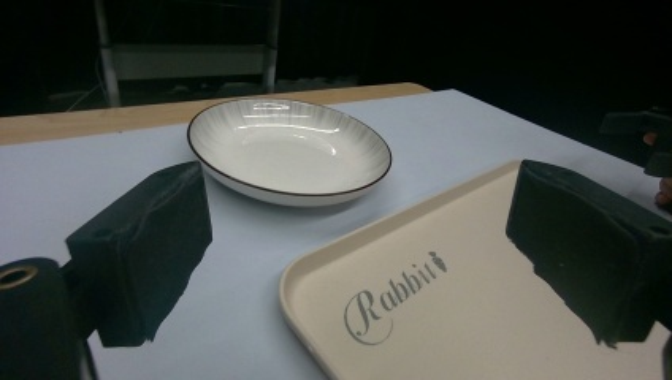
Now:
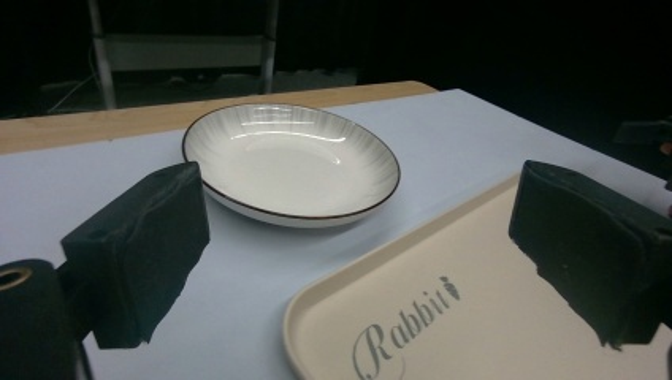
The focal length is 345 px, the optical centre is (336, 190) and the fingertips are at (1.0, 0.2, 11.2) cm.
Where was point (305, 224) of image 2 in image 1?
[301, 200]
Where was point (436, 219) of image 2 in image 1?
[426, 201]
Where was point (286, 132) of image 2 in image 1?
[284, 124]
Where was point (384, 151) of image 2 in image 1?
[377, 140]
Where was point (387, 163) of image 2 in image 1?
[380, 152]
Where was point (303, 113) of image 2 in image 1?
[301, 108]
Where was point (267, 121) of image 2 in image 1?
[266, 114]
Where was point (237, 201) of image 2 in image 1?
[238, 180]
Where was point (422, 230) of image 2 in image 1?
[412, 210]
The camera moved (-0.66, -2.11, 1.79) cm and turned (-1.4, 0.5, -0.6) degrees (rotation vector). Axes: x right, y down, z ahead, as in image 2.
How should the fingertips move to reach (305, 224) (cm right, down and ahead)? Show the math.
Match in image 1: (301, 200)
Lens distortion: small
Corrected for the turn = (301, 200) rotated by (1.4, -0.5, 0.6) degrees = (298, 191)
Disparity in y = 191 - 224 = -33 px
Pixels from centre = 191 - 190 = 1 px
Depth = (focal length * move down - pixels from centre * move ahead) / disparity = (345 * (-2.11) - 1 * 1.79) / (-33) = (-727.95 - 1.79) / (-33) = -729.74 / (-33) = 22.1 cm
Right of the camera = (x - centre x) * depth / focal length = (305 - 336) * 22.1 / 345 = -2.0 cm
Down from the camera = (y - centre y) * depth / focal length = (224 - 190) * 22.1 / 345 = 2.2 cm
From the fingertips = (right, down, depth) - fingertips = (-2.0, 2.2, 22.1) - (1.0, 0.2, 11.2) = (-3.0, 2.0, 10.9) cm
Between the fingers? no
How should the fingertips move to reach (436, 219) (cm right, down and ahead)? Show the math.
Match in image 1: (426, 201)
Lens distortion: small
Corrected for the turn = (426, 201) rotated by (1.4, -0.5, 0.6) degrees = (423, 193)
Disparity in y = 193 - 219 = -26 px
Pixels from centre = 193 - 190 = 3 px
Depth = (focal length * move down - pixels from centre * move ahead) / disparity = (345 * (-2.11) - 3 * 1.79) / (-26) = (-727.95 - 5.37) / (-26) = -733.32 / (-26) = 28.2 cm
Right of the camera = (x - centre x) * depth / focal length = (436 - 336) * 28.2 / 345 = 8.2 cm
Down from the camera = (y - centre y) * depth / focal length = (219 - 190) * 28.2 / 345 = 2.4 cm
From the fingertips = (right, down, depth) - fingertips = (8.2, 2.4, 28.2) - (1.0, 0.2, 11.2) = (7.2, 2.2, 17.0) cm
Between the fingers? no
